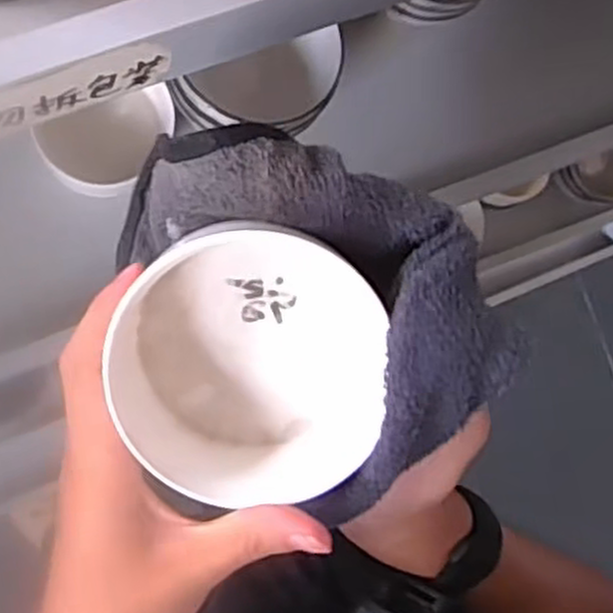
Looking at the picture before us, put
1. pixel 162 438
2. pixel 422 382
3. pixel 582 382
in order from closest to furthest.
pixel 422 382, pixel 162 438, pixel 582 382

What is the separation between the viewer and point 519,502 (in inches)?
78.66

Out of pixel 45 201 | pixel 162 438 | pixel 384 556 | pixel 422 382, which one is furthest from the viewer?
pixel 45 201

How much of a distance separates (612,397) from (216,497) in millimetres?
1629

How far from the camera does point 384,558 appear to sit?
0.37 m

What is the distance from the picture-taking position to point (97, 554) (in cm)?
28.8

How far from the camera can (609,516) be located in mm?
1893

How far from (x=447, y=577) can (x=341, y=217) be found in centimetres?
18.0

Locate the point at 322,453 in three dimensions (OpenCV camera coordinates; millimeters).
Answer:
(5, 58, 316)

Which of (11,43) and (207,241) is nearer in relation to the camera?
(207,241)

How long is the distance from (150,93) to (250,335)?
34.0cm

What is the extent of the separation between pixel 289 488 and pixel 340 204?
106 mm

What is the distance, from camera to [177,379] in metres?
0.32

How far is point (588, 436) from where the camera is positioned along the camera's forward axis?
1850 millimetres

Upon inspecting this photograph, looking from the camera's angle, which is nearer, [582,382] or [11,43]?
[11,43]

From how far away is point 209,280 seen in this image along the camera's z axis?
0.31 m

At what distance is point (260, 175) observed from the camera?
0.27m

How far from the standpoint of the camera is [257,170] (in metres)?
0.27

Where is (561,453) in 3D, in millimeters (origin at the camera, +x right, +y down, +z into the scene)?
(570, 338, 1896)

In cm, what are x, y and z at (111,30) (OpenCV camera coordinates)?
(-8.0, -11.1, 32.0)

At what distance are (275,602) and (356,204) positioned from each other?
0.32 meters
